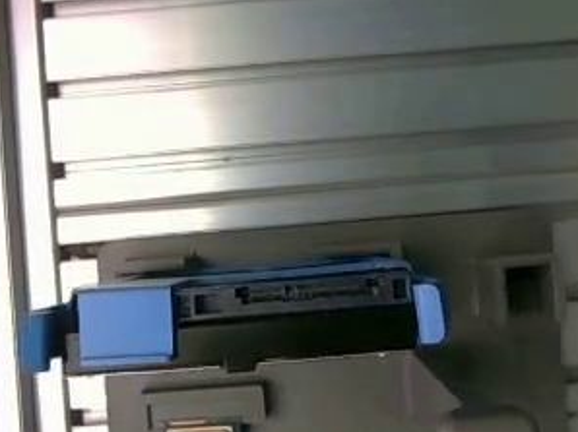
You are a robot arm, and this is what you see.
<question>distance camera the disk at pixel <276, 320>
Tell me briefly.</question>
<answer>Somewhere near 21.8 centimeters.</answer>
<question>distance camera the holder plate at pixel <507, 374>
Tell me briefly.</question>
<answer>Somewhere near 36.7 centimeters.</answer>
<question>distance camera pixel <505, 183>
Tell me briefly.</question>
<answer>Somewhere near 37.3 centimeters.</answer>
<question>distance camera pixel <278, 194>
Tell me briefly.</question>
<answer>Somewhere near 37.5 centimeters.</answer>
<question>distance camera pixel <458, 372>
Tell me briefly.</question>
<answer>Somewhere near 36.7 centimeters.</answer>
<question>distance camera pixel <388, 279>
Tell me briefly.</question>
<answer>Somewhere near 21.9 centimeters.</answer>
